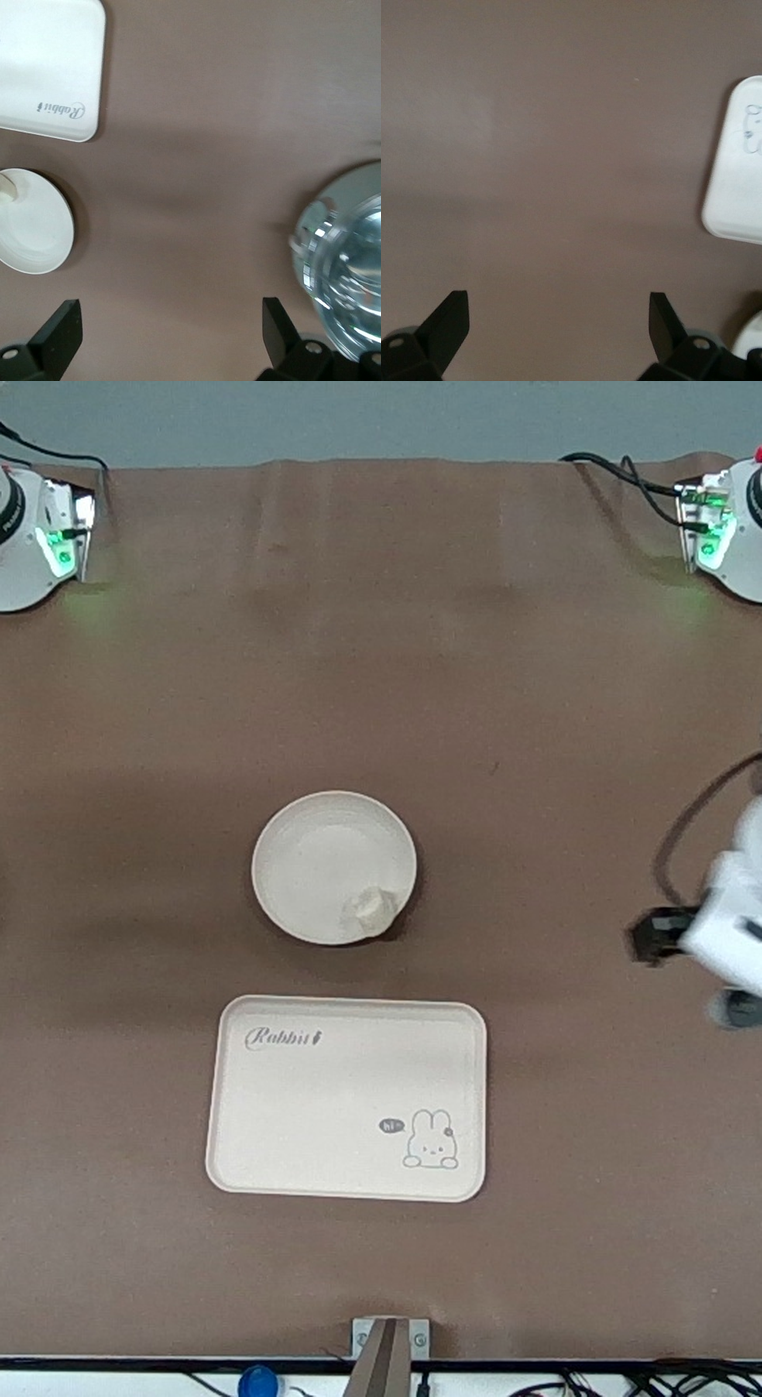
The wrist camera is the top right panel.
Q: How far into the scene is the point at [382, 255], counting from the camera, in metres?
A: 0.46 metres
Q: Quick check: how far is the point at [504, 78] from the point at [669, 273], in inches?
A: 14 inches
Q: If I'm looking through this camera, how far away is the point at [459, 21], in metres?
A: 0.41 metres
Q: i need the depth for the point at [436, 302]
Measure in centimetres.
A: 47 centimetres
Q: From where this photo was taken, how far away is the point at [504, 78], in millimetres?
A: 416 millimetres
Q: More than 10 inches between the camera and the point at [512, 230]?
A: yes
